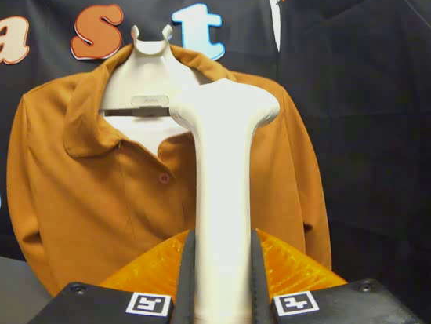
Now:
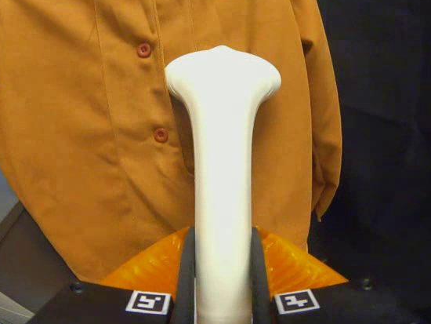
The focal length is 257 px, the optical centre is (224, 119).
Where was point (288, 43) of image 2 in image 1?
[293, 223]
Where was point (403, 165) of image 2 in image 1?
[392, 272]
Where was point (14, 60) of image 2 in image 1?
[52, 226]
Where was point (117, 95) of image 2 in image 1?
hidden
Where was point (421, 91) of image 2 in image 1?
[411, 213]
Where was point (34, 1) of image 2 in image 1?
[65, 176]
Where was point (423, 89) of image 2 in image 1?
[414, 210]
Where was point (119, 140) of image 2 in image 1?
hidden
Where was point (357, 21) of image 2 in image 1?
[357, 145]
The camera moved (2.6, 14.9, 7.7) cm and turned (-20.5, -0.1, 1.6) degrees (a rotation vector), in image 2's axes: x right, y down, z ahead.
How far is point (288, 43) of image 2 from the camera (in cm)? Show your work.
In image 1: (293, 223)
Lens distortion: too large to triangulate
Depth by eye ≈ 29.6 cm
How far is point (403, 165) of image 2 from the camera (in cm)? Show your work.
In image 1: (392, 272)
Lens distortion: too large to triangulate
Depth by eye ≈ 53.6 cm
